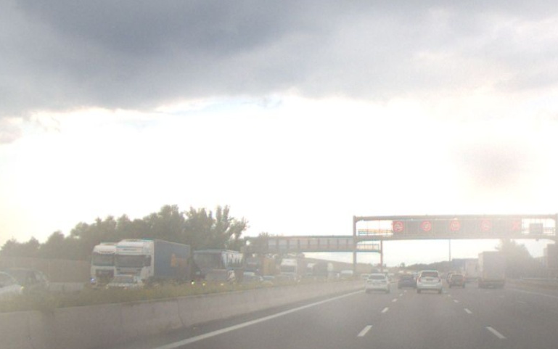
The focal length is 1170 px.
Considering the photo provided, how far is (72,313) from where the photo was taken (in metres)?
22.2

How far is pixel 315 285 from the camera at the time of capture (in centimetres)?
7297

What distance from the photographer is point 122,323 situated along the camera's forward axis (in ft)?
83.8

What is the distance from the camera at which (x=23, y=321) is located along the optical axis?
19.4 m
